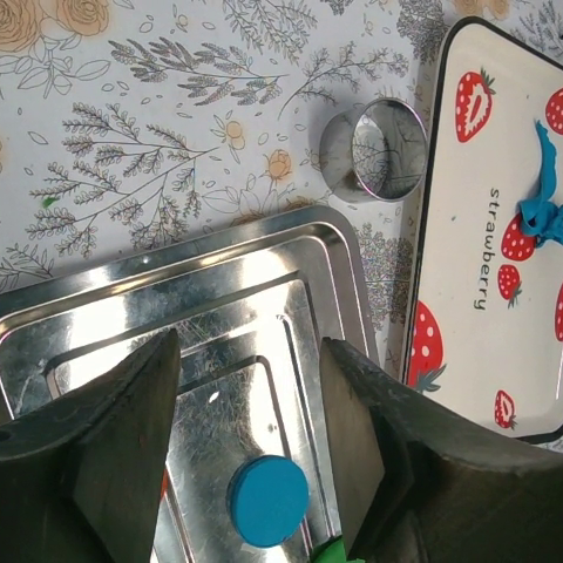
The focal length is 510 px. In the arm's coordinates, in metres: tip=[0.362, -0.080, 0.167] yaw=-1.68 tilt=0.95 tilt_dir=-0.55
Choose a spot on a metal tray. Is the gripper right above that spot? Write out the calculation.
Metal tray: pixel (256, 287)
Going straight down, the gripper lands at: (110, 309)
Offset right in the picture ≈ 0.095 m
Offset up in the picture ≈ 0.010 m
Picture right, in the arm's axes = (cos(yaw), sin(yaw)) = (cos(-1.68), sin(-1.68)) = (-0.109, -0.994)
Picture up, in the arm's axes = (-sin(yaw), cos(yaw)) = (0.994, -0.109)
Move = offset right × picture right + offset up × picture up = 0.095 × (-0.109, -0.994) + 0.010 × (0.994, -0.109) = (0.000, -0.096) m
Target = tip + move = (0.362, -0.080) + (0.000, -0.096) = (0.362, -0.176) m
Length of the move = √(0.000² + (-0.096)²) = 0.096 m
Lined up (within 0.02 m)? 0.096 ≥ 0.02, so no
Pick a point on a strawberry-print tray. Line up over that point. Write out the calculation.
Strawberry-print tray: pixel (501, 317)
Going straight down, the gripper lands at: (110, 309)
Offset right in the picture ≈ 0.358 m
Offset up in the picture ≈ -0.021 m
Picture right, in the arm's axes = (cos(yaw), sin(yaw)) = (cos(-1.68), sin(-1.68)) = (-0.109, -0.994)
Picture up, in the arm's axes = (-sin(yaw), cos(yaw)) = (0.994, -0.109)
Move = offset right × picture right + offset up × picture up = 0.358 × (-0.109, -0.994) + (-0.021) × (0.994, -0.109) = (-0.060, -0.354) m
Target = tip + move = (0.362, -0.080) + (-0.060, -0.354) = (0.302, -0.434) m
Length of the move = √((-0.060)² + (-0.354)²) = 0.359 m
Lined up to begin with (within 0.02 m)? 0.359 ≥ 0.02, so no
